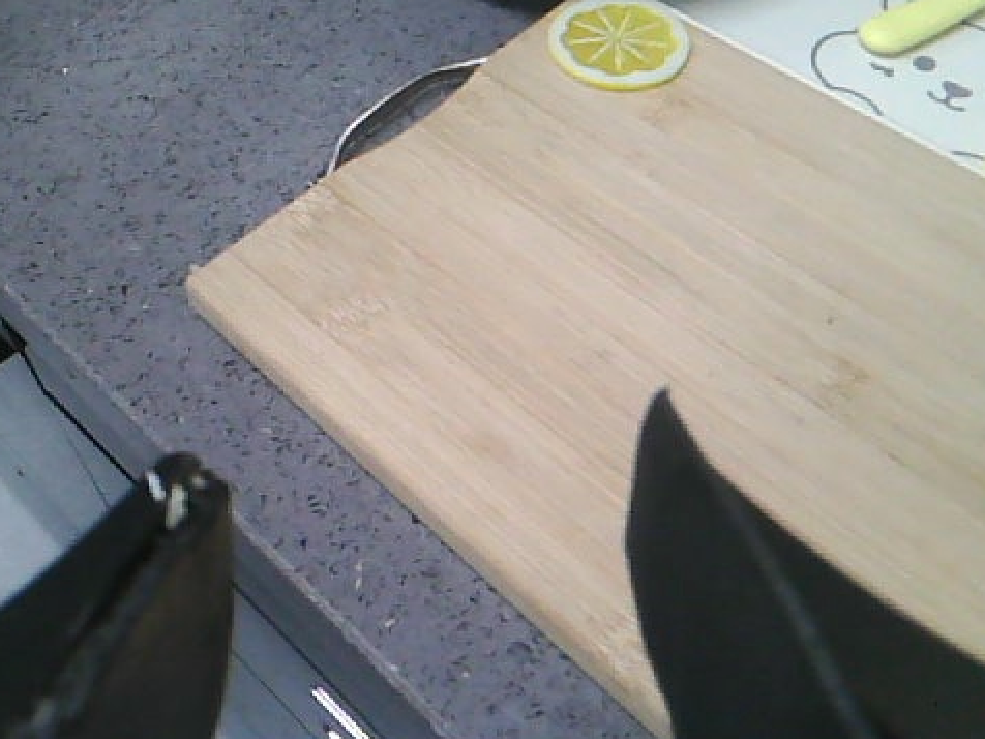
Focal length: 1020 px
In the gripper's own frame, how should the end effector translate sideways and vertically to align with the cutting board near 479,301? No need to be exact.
Go 2 cm right and 7 cm down.

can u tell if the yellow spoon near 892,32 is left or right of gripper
For the yellow spoon near 892,32, it's right.

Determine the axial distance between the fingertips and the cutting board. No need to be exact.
Looks like 22 cm.

